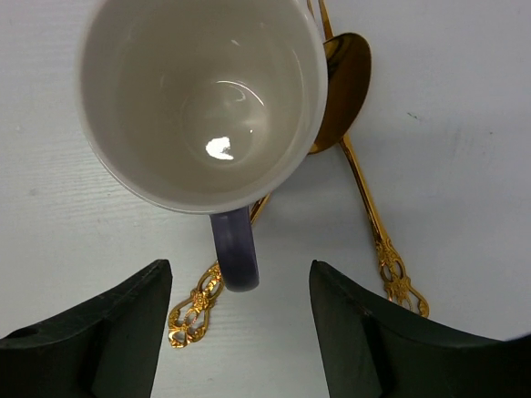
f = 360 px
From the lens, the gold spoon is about 7.2 inches away.
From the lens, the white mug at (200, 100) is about 8.1 inches away.
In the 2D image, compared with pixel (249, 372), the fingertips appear higher.
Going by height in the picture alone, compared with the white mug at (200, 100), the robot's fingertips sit lower.
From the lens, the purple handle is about 5.3 inches away.
